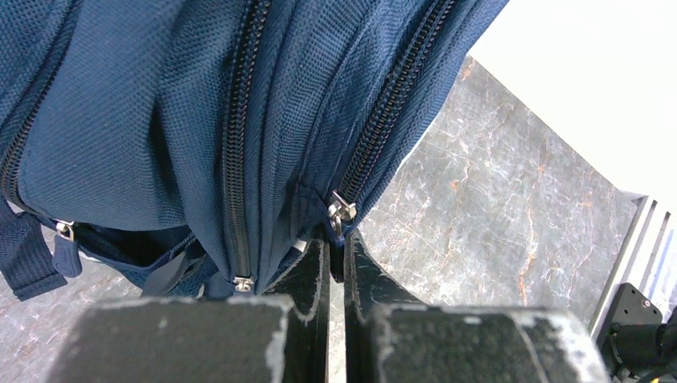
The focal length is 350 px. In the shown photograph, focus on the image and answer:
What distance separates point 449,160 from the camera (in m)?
0.522

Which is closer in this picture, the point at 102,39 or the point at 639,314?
the point at 102,39

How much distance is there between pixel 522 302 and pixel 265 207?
1.494 ft

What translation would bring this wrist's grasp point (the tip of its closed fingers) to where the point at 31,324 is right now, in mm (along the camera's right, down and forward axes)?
(-280, 100, 159)

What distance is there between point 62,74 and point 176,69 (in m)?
0.035

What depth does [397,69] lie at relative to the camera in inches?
3.78

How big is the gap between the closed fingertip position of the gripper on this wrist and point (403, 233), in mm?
314

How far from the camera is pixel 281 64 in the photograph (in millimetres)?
92

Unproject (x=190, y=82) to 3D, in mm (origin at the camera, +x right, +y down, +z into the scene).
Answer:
(-41, -30, 92)

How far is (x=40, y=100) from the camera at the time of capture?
103 millimetres

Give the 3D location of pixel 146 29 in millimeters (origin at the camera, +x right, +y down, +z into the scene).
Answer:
(-48, -40, 83)

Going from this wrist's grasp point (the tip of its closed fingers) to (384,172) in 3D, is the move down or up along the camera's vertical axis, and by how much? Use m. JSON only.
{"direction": "up", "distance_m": 0.025}

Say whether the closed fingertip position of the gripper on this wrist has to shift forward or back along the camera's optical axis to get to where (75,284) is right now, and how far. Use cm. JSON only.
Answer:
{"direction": "forward", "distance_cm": 18.0}

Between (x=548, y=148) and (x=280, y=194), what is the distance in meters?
0.615

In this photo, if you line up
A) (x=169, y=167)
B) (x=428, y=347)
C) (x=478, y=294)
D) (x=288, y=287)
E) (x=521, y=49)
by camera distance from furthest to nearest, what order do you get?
(x=521, y=49) > (x=478, y=294) > (x=169, y=167) > (x=288, y=287) > (x=428, y=347)

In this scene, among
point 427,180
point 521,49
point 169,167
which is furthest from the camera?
point 521,49

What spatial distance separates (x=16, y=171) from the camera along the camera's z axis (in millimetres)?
117

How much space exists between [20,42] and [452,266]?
0.447 meters

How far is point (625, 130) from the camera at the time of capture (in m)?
0.578

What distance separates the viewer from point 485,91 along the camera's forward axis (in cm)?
61.3

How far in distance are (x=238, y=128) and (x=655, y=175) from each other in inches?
29.74

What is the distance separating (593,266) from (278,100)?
597mm

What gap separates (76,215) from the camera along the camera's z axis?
4.99 inches

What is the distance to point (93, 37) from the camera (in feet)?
0.288

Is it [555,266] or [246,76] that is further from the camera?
[555,266]

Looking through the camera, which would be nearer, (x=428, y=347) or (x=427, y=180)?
(x=428, y=347)

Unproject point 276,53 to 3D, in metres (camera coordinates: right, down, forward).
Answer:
(-0.018, -0.037, 0.090)
